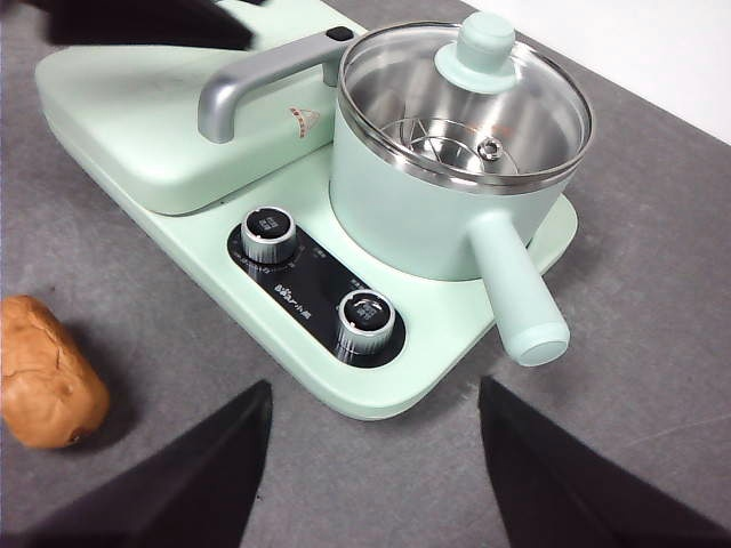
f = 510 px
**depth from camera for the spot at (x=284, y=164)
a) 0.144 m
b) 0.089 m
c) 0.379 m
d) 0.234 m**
c

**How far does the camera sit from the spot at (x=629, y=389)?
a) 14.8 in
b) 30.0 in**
a

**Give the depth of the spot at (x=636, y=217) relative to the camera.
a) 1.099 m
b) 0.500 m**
b

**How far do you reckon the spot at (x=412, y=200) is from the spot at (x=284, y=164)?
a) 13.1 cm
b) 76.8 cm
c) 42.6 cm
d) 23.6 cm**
a

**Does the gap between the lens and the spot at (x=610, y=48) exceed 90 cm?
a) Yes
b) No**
b

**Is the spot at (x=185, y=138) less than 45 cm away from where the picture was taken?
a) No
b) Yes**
b

